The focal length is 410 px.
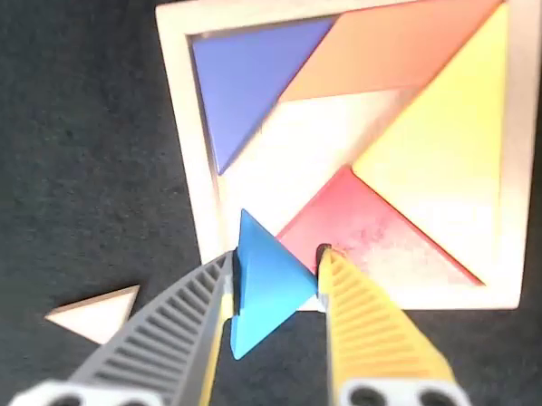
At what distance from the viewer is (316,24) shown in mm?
145

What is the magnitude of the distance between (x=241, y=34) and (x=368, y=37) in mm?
45

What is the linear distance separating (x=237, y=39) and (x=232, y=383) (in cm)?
16.1

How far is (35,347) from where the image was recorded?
21.5 cm

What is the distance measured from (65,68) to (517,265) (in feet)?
0.643

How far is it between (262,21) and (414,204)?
0.292ft

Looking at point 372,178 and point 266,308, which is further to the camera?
point 372,178

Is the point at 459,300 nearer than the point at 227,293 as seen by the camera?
No

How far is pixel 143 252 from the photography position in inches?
7.37

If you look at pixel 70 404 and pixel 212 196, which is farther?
pixel 212 196

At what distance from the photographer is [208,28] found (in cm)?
14.9

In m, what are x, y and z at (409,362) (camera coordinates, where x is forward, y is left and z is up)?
(0.086, -0.029, -0.033)

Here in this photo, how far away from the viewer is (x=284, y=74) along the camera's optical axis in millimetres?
151

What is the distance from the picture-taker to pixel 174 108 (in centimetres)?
16.1

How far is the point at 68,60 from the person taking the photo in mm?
163

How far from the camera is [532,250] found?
0.531 ft

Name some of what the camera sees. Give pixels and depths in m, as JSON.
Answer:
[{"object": "light blue triangle", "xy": [265, 284], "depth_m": 0.123}, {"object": "yellow triangle", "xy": [450, 161], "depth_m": 0.154}, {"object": "small wood-coloured triangle", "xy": [97, 312], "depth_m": 0.194}, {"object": "dark blue triangle", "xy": [242, 79], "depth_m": 0.154}, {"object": "red triangle", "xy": [373, 237], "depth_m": 0.167}]

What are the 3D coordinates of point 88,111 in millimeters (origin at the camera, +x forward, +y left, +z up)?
(169, 75, 38)
